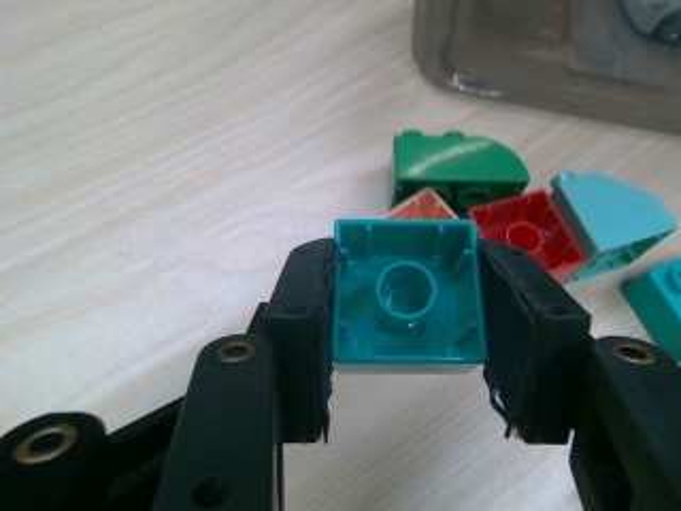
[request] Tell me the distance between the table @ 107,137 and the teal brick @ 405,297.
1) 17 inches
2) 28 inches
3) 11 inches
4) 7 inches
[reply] 4
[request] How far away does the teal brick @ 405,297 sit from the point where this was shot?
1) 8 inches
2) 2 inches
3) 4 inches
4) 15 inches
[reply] 3
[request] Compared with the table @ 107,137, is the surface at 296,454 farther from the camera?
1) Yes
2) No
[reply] 2
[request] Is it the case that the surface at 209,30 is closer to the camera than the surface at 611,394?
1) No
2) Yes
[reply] 1
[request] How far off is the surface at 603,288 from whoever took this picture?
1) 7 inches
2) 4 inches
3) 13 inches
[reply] 1
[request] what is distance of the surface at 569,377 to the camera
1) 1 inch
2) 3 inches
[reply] 2
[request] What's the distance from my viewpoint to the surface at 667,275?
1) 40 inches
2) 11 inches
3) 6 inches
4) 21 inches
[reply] 3
